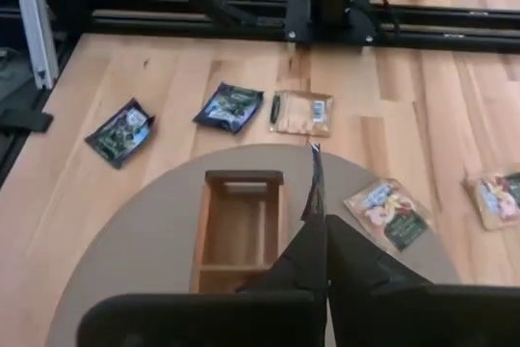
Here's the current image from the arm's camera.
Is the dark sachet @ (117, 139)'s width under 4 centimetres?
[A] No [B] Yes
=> [A] No
